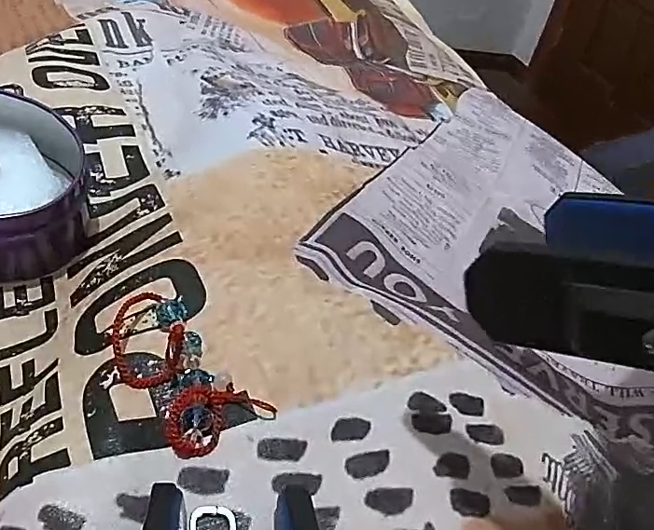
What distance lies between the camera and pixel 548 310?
0.099 m

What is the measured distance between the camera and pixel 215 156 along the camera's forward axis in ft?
0.719

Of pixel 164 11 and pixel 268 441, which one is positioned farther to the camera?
pixel 164 11

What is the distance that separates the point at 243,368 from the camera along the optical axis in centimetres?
14.3

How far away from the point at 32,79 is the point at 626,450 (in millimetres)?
301

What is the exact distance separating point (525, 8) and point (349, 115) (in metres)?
2.117

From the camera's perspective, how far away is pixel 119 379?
13.3cm

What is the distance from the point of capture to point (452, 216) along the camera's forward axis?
0.258 meters

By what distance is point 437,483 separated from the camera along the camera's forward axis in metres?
0.133

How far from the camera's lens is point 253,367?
145mm

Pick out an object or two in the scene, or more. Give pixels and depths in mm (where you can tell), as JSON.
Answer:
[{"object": "small silver ring", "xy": [212, 527]}, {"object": "red beaded string", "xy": [181, 366]}, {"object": "printed bedspread", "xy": [419, 207], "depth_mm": 253}]

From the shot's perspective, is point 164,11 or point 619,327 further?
point 164,11

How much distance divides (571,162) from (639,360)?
31.2 centimetres

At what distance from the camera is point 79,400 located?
0.421 feet

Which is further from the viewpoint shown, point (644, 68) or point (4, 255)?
point (644, 68)

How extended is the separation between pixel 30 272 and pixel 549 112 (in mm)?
2141

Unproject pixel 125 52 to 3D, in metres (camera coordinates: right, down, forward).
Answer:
(-0.116, -0.134, 0.319)

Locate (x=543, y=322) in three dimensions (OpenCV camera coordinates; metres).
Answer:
(0.040, 0.009, 0.100)
